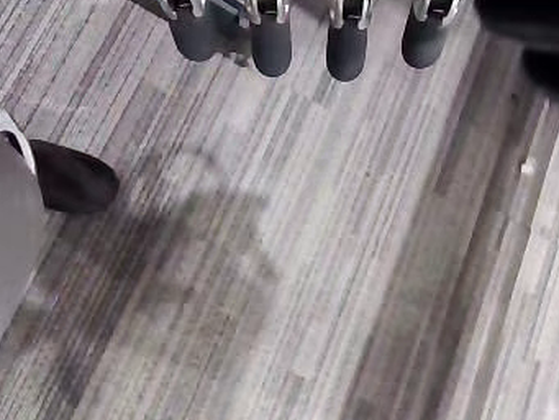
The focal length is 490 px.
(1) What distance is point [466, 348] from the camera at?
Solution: Depth: 0.704 meters.
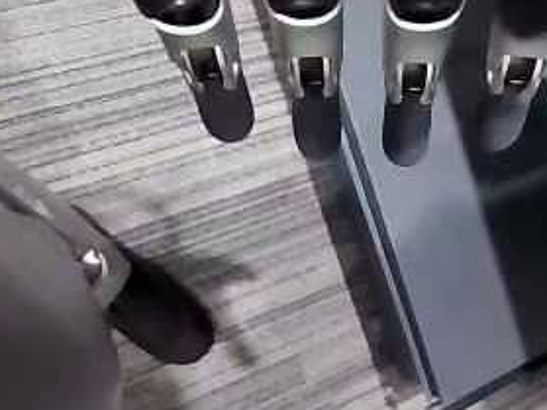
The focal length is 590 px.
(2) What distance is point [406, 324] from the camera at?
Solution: Depth: 0.480 meters.
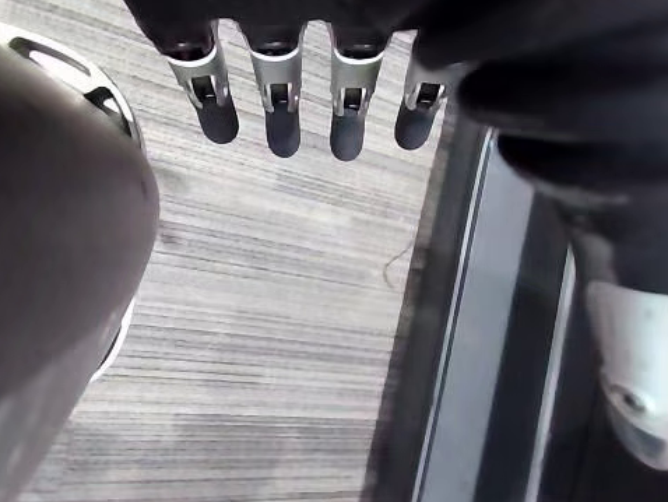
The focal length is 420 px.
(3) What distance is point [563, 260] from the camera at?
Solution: Depth: 0.631 meters.
